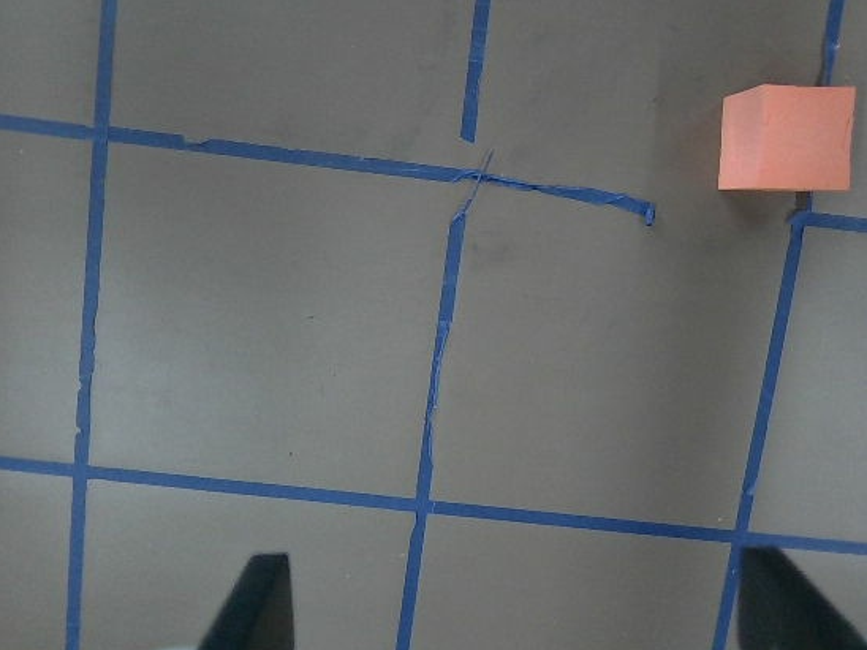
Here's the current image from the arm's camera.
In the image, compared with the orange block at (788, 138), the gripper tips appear lower.
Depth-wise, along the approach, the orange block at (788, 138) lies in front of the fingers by 30.0 centimetres.
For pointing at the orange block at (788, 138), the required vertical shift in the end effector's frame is up.
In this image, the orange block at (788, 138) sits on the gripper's right.
